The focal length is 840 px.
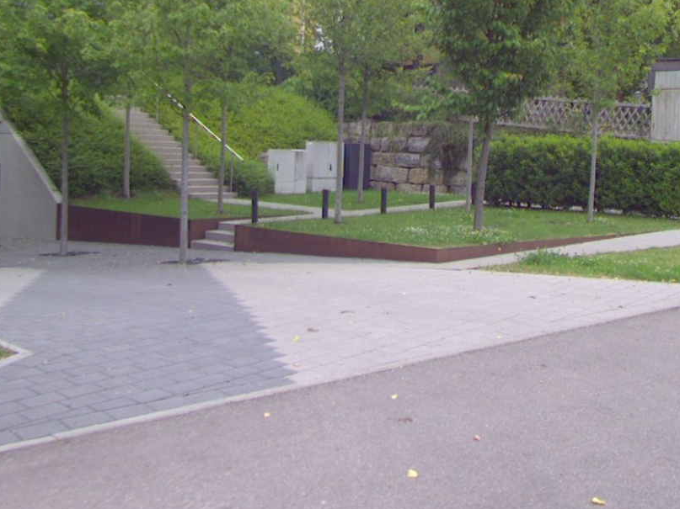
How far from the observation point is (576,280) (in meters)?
9.09

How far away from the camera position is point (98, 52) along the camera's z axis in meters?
11.9

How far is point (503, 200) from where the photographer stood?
2052 centimetres

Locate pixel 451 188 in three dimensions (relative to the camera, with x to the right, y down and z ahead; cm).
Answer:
(332, -191, 2514)

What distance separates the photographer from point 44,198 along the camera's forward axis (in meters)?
17.9

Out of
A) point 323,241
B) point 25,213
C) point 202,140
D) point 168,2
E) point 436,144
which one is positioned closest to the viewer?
point 168,2

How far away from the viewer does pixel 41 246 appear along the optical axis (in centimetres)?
1543

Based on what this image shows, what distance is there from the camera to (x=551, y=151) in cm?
1925

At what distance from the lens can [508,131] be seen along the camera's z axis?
79.5 feet

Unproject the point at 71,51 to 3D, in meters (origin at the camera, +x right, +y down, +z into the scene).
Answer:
(-4.18, -3.03, 12.65)

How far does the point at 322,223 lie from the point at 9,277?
18.6 feet

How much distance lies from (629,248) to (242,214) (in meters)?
7.24

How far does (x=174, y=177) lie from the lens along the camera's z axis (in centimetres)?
2008

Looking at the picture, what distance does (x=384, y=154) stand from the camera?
2584 cm

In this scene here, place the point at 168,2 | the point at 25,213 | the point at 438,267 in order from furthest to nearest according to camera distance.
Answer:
the point at 25,213 > the point at 168,2 > the point at 438,267

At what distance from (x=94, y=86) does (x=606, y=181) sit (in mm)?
11293

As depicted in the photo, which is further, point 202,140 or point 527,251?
point 202,140

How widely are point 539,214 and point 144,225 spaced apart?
7.96 m

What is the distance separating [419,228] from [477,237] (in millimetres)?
1200

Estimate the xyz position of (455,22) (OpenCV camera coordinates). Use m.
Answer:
(1.69, -3.28, 12.04)

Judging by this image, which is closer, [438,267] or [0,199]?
[438,267]

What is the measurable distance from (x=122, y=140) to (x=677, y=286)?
14.5 metres

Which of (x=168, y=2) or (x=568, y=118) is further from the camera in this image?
(x=568, y=118)
